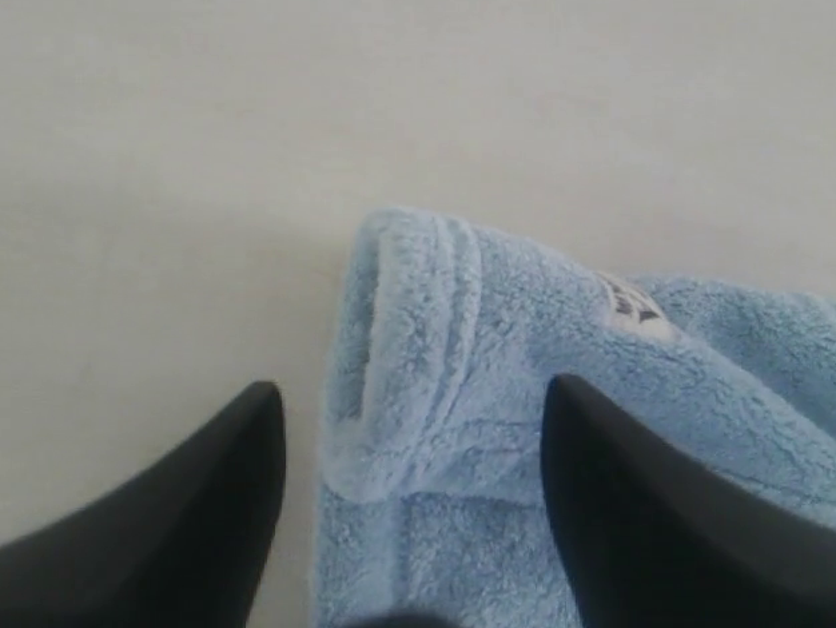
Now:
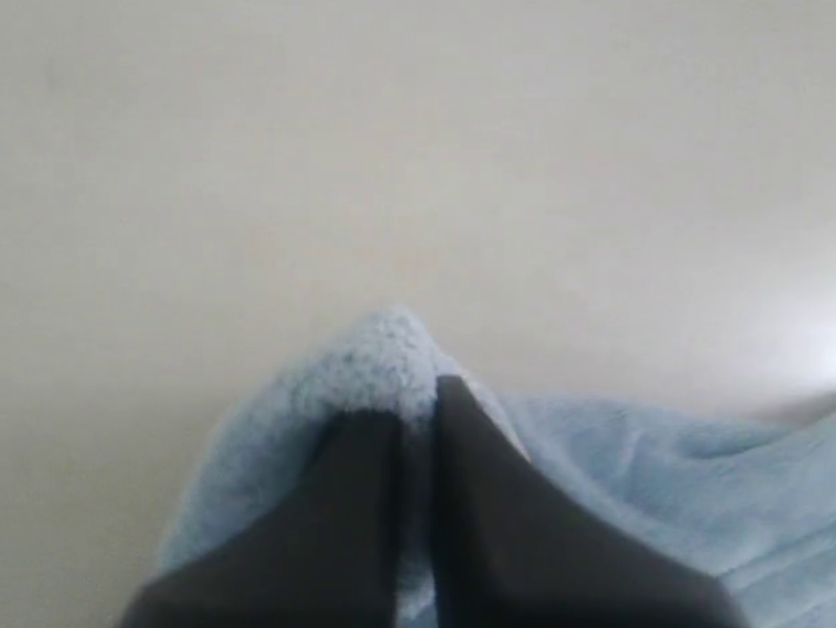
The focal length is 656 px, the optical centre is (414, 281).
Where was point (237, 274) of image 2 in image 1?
[520, 164]
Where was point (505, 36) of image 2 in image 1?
out of view
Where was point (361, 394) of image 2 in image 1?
moved
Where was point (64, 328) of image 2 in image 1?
[373, 196]
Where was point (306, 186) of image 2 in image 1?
[589, 82]
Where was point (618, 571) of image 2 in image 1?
on the gripper
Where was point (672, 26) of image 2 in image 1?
out of view
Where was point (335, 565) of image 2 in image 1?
on the gripper
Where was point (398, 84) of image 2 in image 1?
out of view
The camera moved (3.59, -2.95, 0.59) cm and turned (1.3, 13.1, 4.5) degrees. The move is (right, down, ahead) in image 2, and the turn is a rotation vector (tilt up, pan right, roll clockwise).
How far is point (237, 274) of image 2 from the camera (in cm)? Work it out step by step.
In image 1: (520, 164)
Lens distortion: small
With the camera's turn undone = (520, 164) rotated by (-1.3, -13.1, -4.5) degrees = (360, 178)
Parallax in x = 360 - 237 = 123 px
Pixels from centre = 360 - 414 = -54 px
Depth = (focal length * move right - pixels from centre * move ahead) / parallax = (656 * 3.59 - (-54) * 0.59) / 123 = (2355.04 - (-31.86)) / 123 = 2386.9 / 123 = 19.4 cm
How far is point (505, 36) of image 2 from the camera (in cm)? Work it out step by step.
In image 1: out of view, so can't triangulate
Depth: about 25.3 cm
